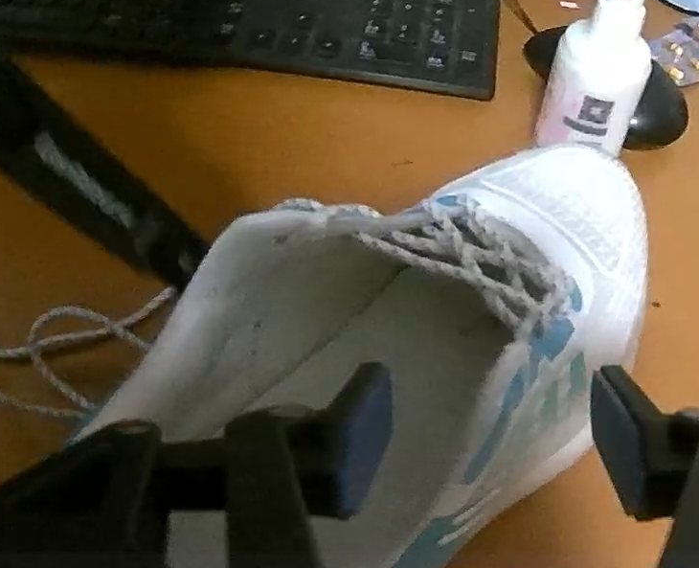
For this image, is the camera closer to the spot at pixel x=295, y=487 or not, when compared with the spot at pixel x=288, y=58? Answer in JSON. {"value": true}
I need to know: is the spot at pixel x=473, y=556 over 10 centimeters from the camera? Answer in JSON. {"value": true}
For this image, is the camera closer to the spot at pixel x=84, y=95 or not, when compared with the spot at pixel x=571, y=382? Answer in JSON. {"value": false}
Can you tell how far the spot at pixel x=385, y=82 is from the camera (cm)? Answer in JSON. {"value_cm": 38.2}
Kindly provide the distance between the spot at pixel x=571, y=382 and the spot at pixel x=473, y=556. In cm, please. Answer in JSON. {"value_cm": 7.6}
